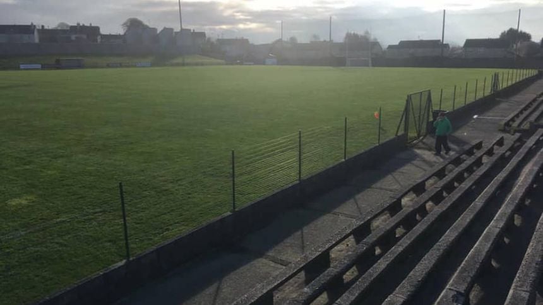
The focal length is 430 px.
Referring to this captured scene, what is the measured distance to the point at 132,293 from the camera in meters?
5.91

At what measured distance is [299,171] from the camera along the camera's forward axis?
30.6 feet

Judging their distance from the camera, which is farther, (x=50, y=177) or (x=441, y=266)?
(x=50, y=177)

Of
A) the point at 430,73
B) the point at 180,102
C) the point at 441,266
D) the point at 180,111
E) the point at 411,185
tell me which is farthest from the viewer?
the point at 430,73

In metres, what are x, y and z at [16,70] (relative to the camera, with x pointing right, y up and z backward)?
(-38.31, 12.34, -64.31)

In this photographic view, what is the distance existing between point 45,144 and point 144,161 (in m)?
4.65

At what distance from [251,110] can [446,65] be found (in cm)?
6434

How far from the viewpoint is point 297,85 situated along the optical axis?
38438mm

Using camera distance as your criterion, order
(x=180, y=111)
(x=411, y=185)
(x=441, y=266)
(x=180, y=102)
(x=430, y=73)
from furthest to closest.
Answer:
(x=430, y=73)
(x=180, y=102)
(x=180, y=111)
(x=411, y=185)
(x=441, y=266)

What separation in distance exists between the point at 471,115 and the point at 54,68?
69431 mm

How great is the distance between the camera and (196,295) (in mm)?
5875

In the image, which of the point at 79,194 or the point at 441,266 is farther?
the point at 79,194

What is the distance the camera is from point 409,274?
18.0 ft

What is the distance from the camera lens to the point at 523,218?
26.1 feet

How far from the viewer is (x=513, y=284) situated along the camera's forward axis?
16.6 feet

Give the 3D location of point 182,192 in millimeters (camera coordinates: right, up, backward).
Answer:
(-1920, -861, -9258)

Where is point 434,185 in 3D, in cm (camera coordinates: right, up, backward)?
(360, -73, -946)

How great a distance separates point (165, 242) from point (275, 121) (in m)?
12.4

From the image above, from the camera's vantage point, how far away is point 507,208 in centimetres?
733

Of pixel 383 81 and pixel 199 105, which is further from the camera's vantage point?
pixel 383 81

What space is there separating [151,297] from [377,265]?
3.08 meters

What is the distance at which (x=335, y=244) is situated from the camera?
6.49 m

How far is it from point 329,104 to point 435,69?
52756mm
